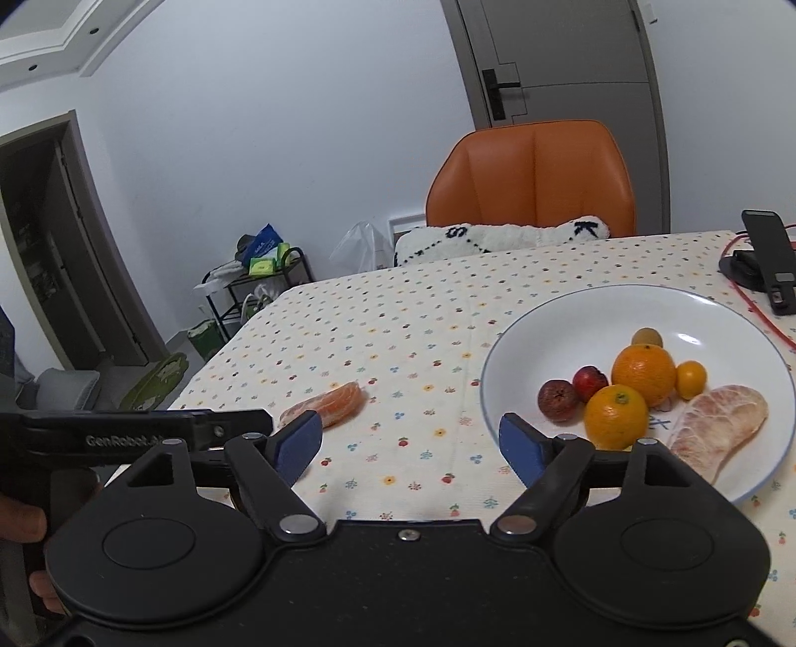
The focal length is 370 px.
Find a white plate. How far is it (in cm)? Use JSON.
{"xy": [573, 331], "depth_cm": 26.6}
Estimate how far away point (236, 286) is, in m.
2.083
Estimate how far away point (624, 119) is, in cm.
125.8
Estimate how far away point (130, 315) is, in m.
2.212
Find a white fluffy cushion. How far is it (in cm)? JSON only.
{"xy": [424, 243], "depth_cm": 80.5}
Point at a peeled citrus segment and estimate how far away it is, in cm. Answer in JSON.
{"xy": [336, 405], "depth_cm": 27.4}
